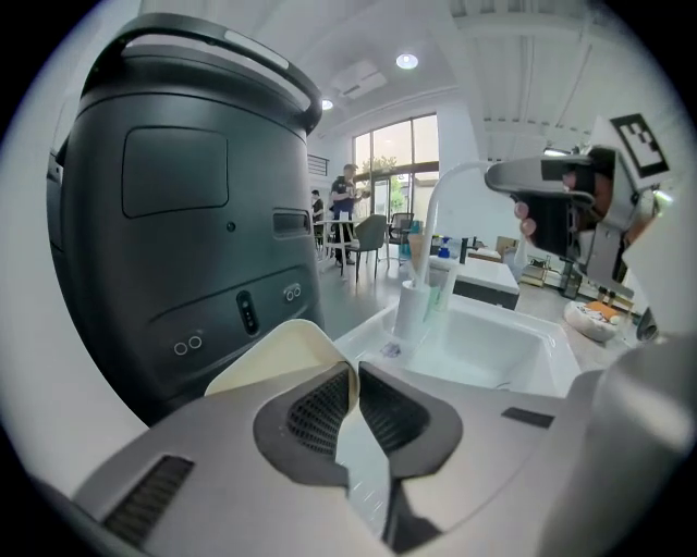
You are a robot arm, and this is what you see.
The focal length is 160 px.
Give me the depth of pixel (232, 190).
A: 0.21 metres
B: 0.13 metres
A

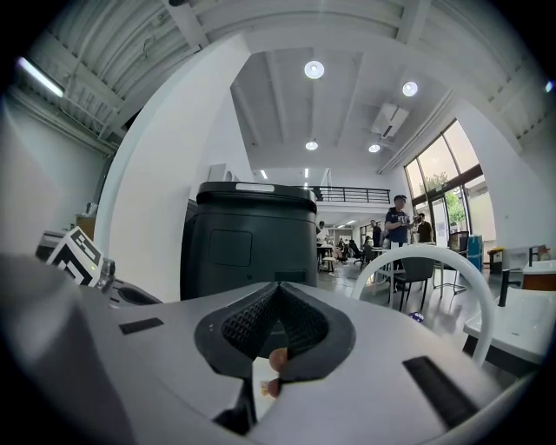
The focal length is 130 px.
Give me the depth of pixel (184, 119).
A: 0.34 metres
B: 3.03 metres
C: 1.46 metres
D: 0.70 metres
A

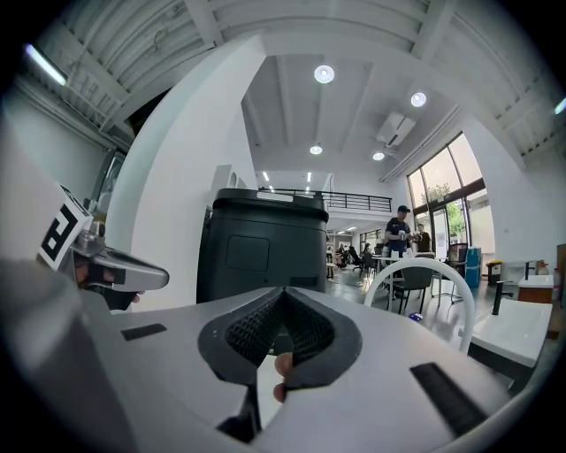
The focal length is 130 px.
Give me the depth of pixel (269, 141).
A: 5.81 metres
B: 9.23 metres
A

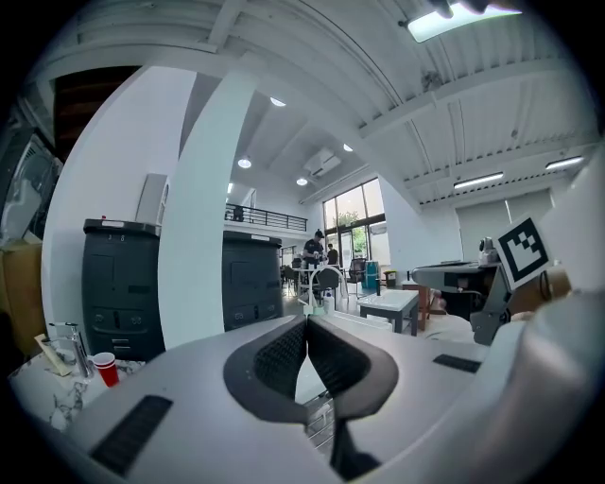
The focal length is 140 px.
Give me the depth of pixel (299, 164).
A: 8.64 metres
B: 6.09 metres
C: 4.30 metres
D: 3.03 metres
B

